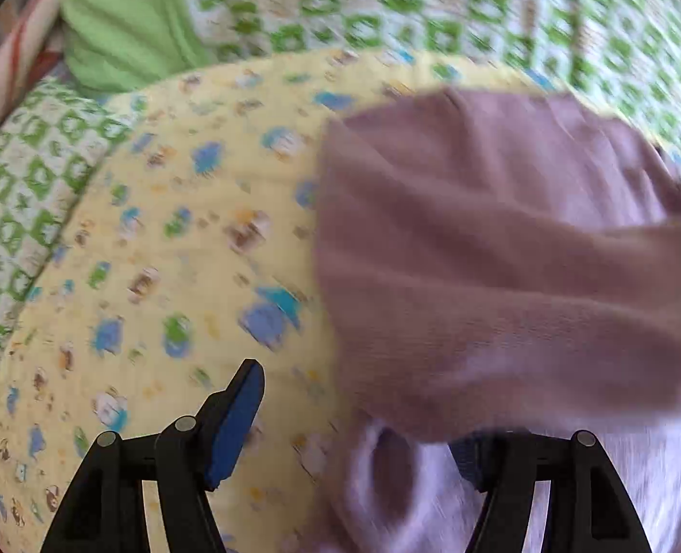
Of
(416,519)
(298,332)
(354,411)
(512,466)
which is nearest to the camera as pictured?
(512,466)

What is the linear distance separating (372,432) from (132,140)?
32.8 cm

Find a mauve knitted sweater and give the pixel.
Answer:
(520, 262)

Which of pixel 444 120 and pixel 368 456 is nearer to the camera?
pixel 368 456

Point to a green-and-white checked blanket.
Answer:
(399,12)

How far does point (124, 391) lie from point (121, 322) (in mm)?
48

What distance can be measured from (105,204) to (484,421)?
1.039 ft

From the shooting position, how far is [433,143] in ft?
0.587

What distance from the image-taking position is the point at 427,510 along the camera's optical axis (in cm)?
8.8

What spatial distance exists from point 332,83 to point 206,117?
0.376ft

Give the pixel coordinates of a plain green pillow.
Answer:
[125,26]

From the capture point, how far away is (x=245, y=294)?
158 millimetres

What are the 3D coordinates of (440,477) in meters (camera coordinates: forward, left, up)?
(0.095, -0.040, -0.080)

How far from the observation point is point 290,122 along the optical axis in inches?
7.87

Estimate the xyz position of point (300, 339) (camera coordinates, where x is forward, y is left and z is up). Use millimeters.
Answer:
(143, 19, -31)

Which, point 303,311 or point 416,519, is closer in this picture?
point 416,519

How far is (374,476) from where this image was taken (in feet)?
0.325

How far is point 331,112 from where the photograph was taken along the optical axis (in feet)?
0.669

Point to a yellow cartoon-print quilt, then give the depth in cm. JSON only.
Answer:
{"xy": [158, 253], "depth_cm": 17.9}

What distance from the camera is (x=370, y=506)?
90mm

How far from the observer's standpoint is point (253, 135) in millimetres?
201
